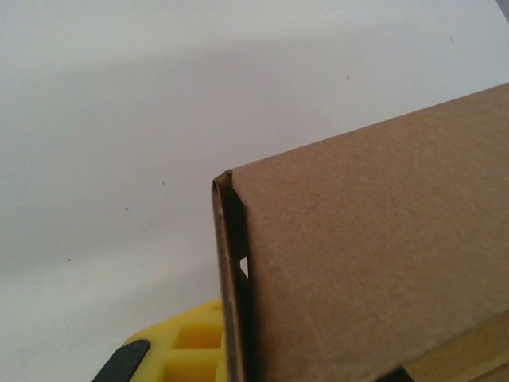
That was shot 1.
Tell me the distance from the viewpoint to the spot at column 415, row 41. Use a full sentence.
From where the picture was taken, the spot at column 415, row 41 is about 39.4 centimeters away.
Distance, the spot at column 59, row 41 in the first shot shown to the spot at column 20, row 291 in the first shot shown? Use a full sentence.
The spot at column 20, row 291 in the first shot shown lies at a distance from the spot at column 59, row 41 in the first shot shown of about 18.5 centimeters.
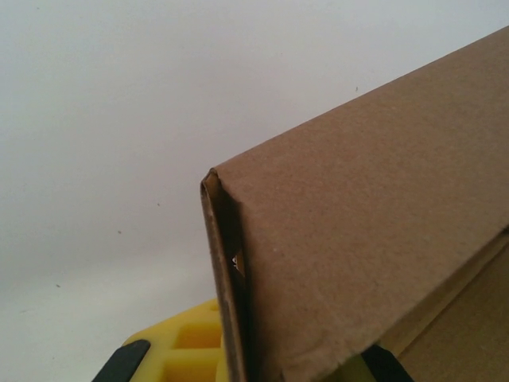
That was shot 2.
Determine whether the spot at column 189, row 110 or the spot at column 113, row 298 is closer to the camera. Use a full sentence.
Between the spot at column 189, row 110 and the spot at column 113, row 298, the one closer to the camera is the spot at column 113, row 298.
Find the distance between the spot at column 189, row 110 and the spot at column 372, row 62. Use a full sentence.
Taking depth into account, the spot at column 189, row 110 and the spot at column 372, row 62 are 21.1 centimeters apart.
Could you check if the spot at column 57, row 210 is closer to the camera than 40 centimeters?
yep
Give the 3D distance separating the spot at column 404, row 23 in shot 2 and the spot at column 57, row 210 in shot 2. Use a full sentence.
Measured in 3D, the distance from the spot at column 404, row 23 in shot 2 to the spot at column 57, row 210 in shot 2 is 41.9 centimeters.
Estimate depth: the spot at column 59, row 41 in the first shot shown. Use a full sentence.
Relative to the camera, the spot at column 59, row 41 in the first shot shown sits at a depth of 24.1 centimeters.
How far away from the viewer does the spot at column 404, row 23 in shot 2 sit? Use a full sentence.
From the lens, the spot at column 404, row 23 in shot 2 is about 37.5 centimeters away.
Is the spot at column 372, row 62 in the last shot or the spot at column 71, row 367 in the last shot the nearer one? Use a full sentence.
Comparing the spot at column 372, row 62 in the last shot with the spot at column 71, row 367 in the last shot, the nearer to the camera is the spot at column 71, row 367 in the last shot.
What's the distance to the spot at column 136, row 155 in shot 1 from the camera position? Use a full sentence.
The spot at column 136, row 155 in shot 1 sits 23.4 centimeters from the camera.
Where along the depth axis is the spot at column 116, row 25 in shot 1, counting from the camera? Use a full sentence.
The spot at column 116, row 25 in shot 1 lies at roughly 26.1 centimeters from the camera.
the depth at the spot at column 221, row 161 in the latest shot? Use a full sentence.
The range from the camera to the spot at column 221, row 161 in the latest shot is 24.9 centimeters.
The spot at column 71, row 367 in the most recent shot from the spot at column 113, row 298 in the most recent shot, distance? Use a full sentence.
From the spot at column 71, row 367 in the most recent shot to the spot at column 113, row 298 in the most recent shot it is 4.2 centimeters.
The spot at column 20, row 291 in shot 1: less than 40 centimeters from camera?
yep
